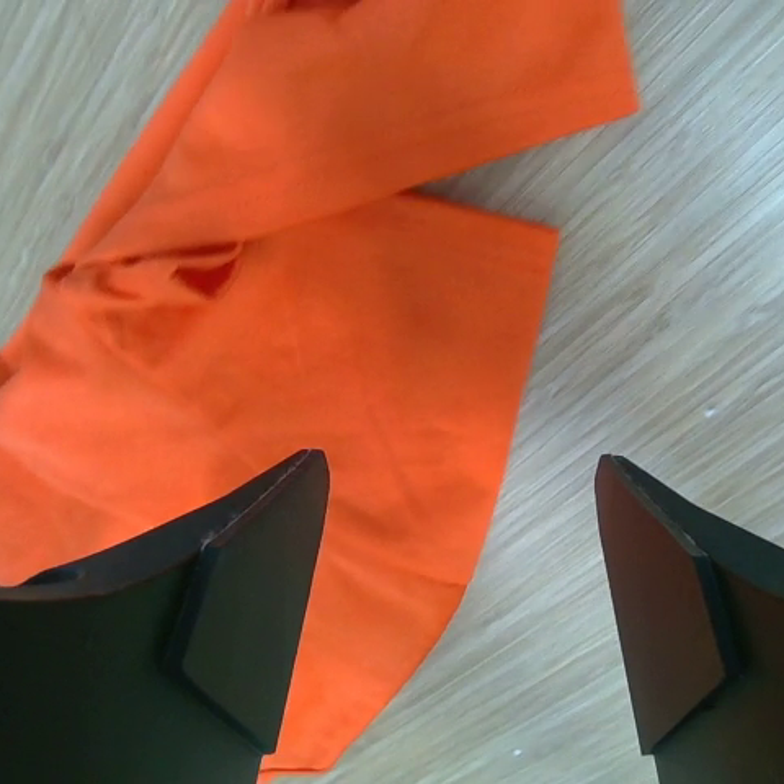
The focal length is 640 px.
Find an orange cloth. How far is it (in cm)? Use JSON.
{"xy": [255, 301], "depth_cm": 21.4}
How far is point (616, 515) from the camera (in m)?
0.132
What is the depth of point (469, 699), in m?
0.286
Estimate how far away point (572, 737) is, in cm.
28.2
